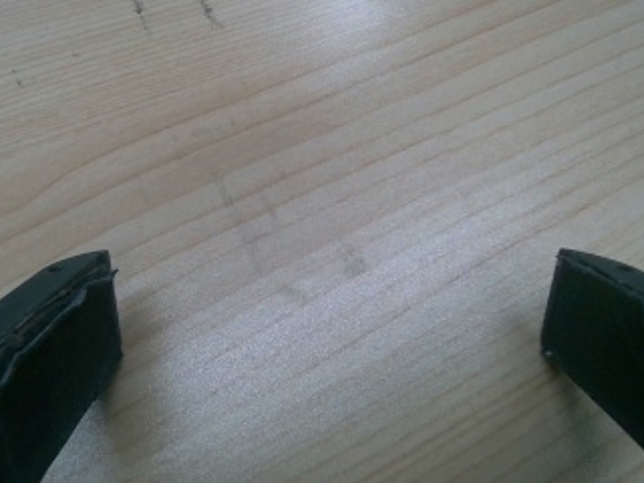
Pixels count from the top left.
> Report the point-to-point distance between the surface at <141, 288> and the surface at <11, 107>. Roughly is fine. Spell it out.
Seven centimetres.
> What's the distance to the surface at <445, 23> from the camera position? Roughly is fine. Spell it out.
Fifteen centimetres.
> From where this photo was taken, how far away is the surface at <222, 178>? Roughly is fine. Spell it out.
Eleven centimetres.
